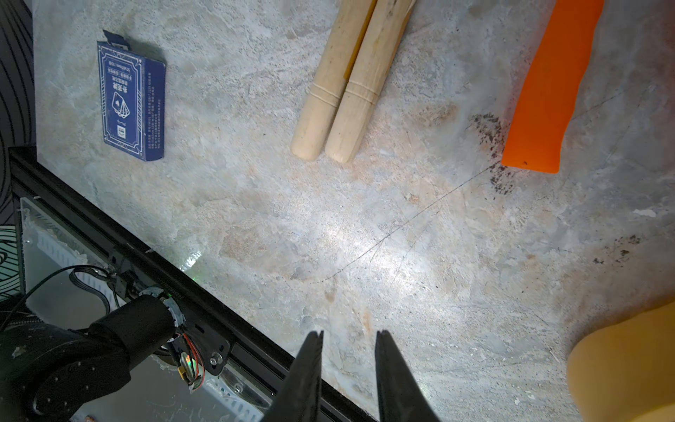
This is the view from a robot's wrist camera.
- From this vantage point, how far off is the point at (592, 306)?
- 0.172 m
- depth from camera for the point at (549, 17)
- 0.141 m
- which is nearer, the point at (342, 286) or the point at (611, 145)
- the point at (611, 145)
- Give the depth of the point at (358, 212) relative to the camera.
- 0.207 m
